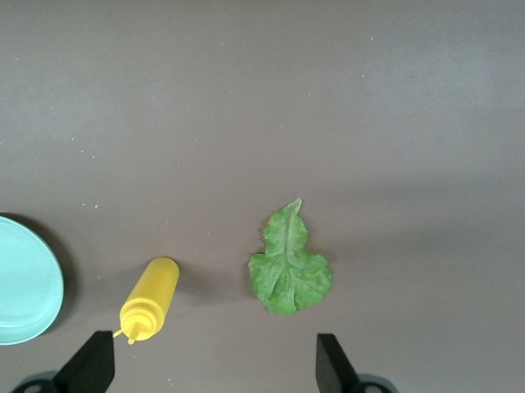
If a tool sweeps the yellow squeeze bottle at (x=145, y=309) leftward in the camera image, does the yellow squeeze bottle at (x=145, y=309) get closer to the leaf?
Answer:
No.
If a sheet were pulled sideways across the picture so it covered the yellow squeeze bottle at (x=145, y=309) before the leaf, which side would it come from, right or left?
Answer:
Left.
